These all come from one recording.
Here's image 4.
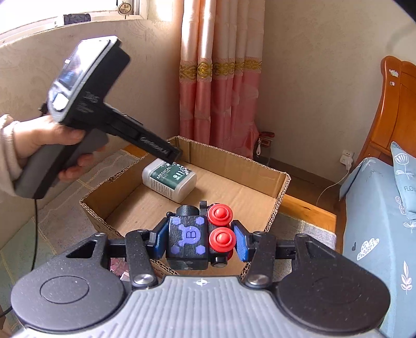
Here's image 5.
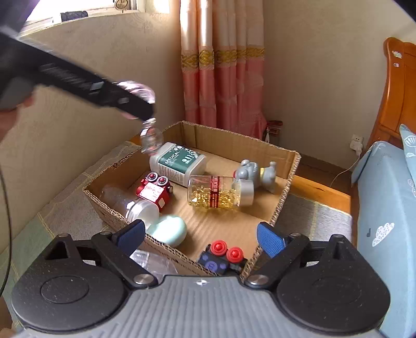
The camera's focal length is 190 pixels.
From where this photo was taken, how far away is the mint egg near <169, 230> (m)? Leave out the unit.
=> 0.245
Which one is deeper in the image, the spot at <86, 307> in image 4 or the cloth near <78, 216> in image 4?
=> cloth near <78, 216> in image 4
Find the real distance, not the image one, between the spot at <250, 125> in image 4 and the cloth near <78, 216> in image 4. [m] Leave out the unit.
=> 0.903
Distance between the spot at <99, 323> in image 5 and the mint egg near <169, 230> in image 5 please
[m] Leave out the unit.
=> 0.214
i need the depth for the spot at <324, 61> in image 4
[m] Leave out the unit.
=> 0.777
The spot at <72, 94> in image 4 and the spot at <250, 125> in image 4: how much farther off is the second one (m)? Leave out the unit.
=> 0.862
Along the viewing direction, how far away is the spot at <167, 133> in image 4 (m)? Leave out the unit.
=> 0.714
